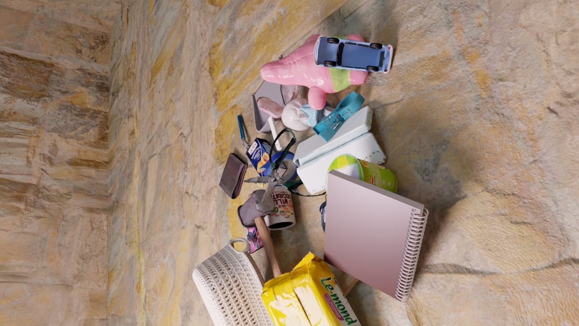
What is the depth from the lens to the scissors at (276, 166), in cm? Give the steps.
Opposite edges: (284, 128), (319, 196)
True size across the line of sight ≈ 17.5 cm
Size in the image = √((319 - 284)² + (196 - 128)²) = 76 px
Focal length ≈ 420 px
Distance from the camera = focal length × true size / size in the image = 420 × 17.5 / 76 = 96.7 cm
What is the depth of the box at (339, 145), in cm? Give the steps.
Opposite edges: (297, 171), (374, 135)
True size across the line of sight ≈ 17.8 cm
Size in the image = √((374 - 297)² + (171 - 135)²) = 85 px
Distance from the camera = focal length × true size / size in the image = 420 × 17.8 / 85 = 88.0 cm
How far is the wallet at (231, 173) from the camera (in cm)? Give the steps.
Opposite edges: (239, 158), (227, 194)
True size across the line of sight ≈ 11.8 cm
Size in the image = √((239 - 227)² + (194 - 158)²) = 38 px
Distance from the camera = focal length × true size / size in the image = 420 × 11.8 / 38 = 130.4 cm
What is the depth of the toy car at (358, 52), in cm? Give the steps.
Opposite edges: (313, 50), (392, 61)
True size across the line of sight ≈ 15.4 cm
Size in the image = √((392 - 313)² + (61 - 50)²) = 80 px
Distance from the camera = focal length × true size / size in the image = 420 × 15.4 / 80 = 80.8 cm
